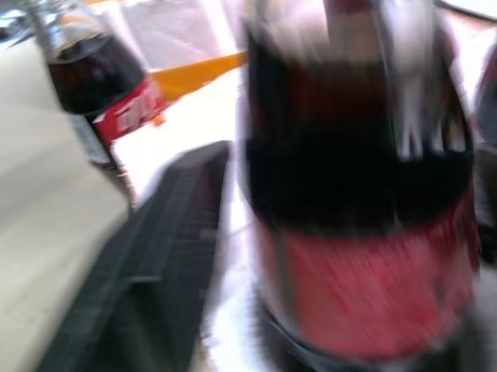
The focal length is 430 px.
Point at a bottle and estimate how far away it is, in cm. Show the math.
Pixel: (108, 95)
Opposite edges: (53, 86), (126, 48)
Size in pixels = sqrt((126 - 53)**2 + (86 - 48)**2) = 82 px
Physical size ~ 4.5 cm
Distance from the camera = focal length * physical size / size in pixels = 430 * 4.5 / 82 = 23.6 cm
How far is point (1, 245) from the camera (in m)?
0.310
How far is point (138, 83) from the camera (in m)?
0.251
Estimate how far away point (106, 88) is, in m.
0.238
